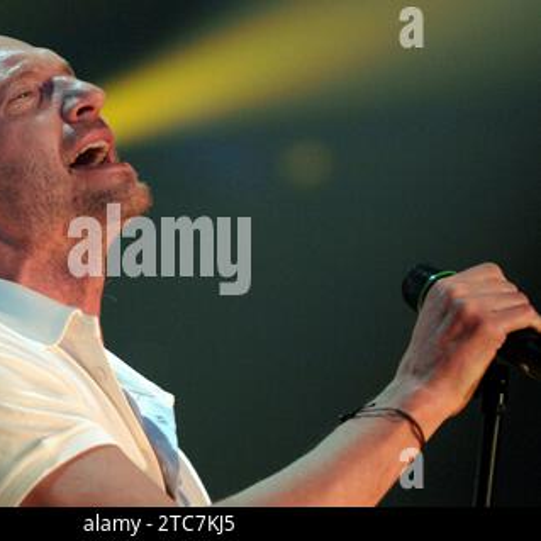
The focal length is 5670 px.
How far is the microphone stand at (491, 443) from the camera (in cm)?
443.1
